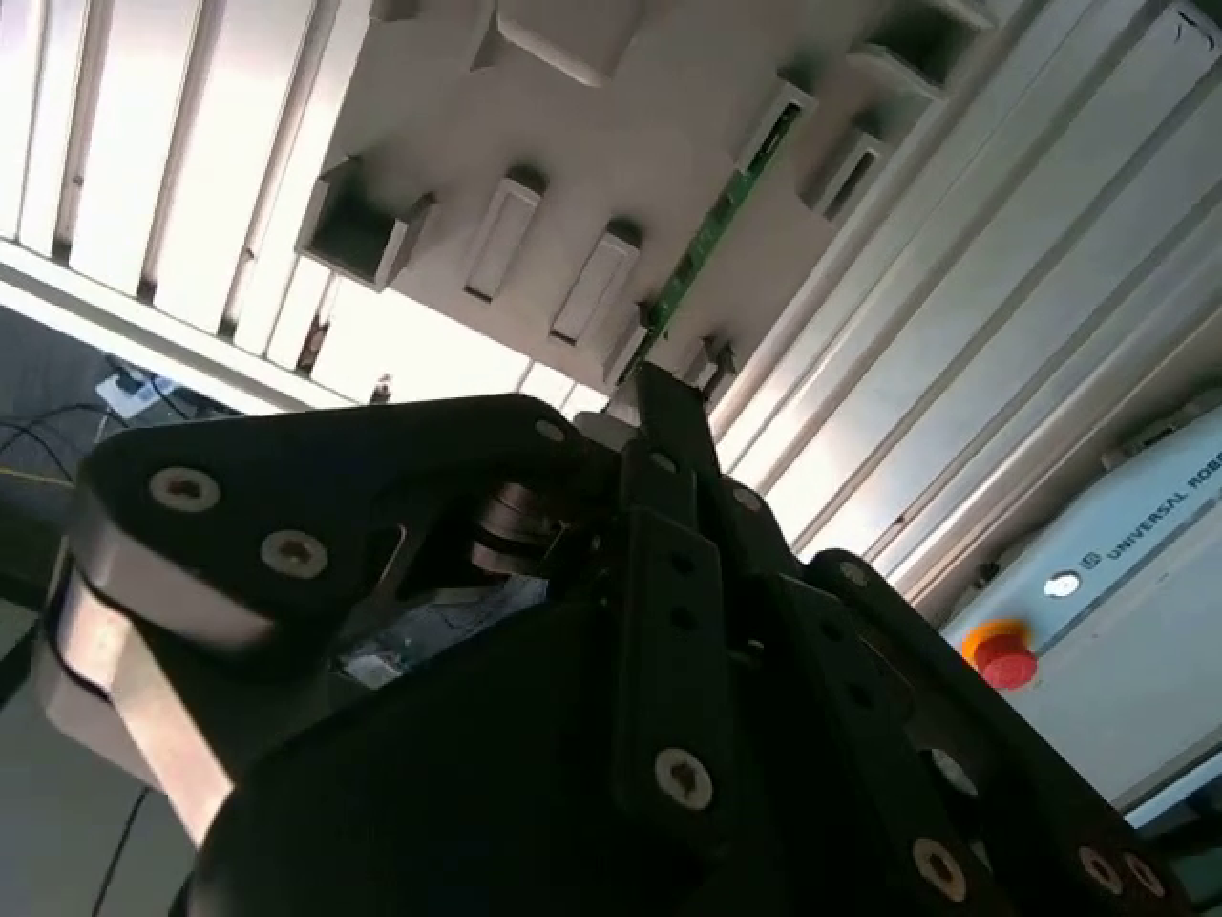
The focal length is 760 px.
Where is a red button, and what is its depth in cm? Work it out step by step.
Position in the image: (1003, 658)
Edges: (989, 639), (1023, 687)
Apparent size = sqrt((1023 - 989)**2 + (687 - 639)**2) = 59 px
Real size ~ 3.2 cm
Distance from the camera = focal length * real size / apparent size = 760 * 3.2 / 59 = 41.2 cm
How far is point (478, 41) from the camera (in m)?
0.260
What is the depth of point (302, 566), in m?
0.075
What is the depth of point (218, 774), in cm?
6.4
